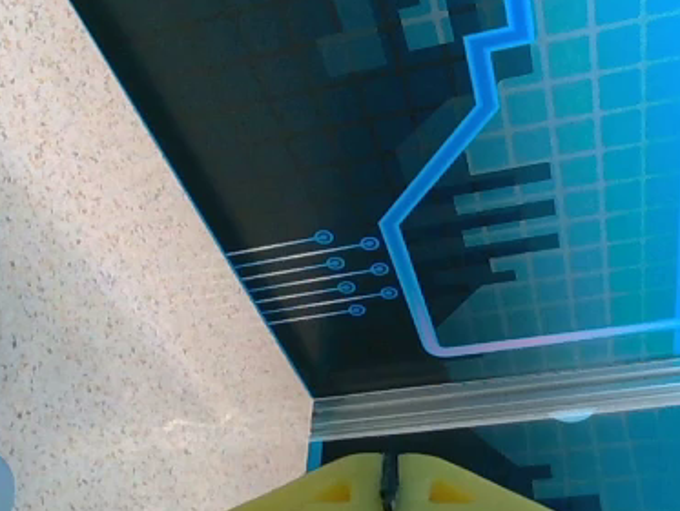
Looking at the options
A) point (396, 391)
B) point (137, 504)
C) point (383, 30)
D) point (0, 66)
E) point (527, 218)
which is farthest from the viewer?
point (396, 391)

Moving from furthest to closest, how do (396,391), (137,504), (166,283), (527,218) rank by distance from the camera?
(396,391), (527,218), (166,283), (137,504)

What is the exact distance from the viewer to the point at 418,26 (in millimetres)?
502

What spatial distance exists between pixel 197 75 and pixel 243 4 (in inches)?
2.85

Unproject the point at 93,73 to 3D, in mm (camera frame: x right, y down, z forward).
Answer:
(-168, -124, 490)

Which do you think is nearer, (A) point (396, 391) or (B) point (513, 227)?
(B) point (513, 227)

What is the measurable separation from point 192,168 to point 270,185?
0.07 m

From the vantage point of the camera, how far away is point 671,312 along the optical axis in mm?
715

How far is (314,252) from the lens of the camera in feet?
2.24

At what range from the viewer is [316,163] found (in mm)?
601

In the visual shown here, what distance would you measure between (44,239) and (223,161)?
21.3cm

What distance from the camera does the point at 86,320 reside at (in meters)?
0.44

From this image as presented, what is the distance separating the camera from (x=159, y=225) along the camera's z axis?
1.793ft

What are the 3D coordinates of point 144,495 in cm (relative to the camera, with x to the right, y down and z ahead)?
(-12.8, 15.7, 47.8)

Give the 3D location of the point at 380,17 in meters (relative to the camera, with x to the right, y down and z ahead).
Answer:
(0.029, -0.169, 0.499)

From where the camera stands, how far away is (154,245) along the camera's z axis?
536 mm

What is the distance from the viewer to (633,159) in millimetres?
576

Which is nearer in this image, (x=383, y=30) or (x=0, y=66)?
(x=0, y=66)

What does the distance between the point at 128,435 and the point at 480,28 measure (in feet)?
1.20

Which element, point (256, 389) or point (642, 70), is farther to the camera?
point (256, 389)

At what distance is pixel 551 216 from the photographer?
62.9cm

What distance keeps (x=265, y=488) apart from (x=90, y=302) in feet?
0.97

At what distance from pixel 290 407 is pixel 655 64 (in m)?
0.49
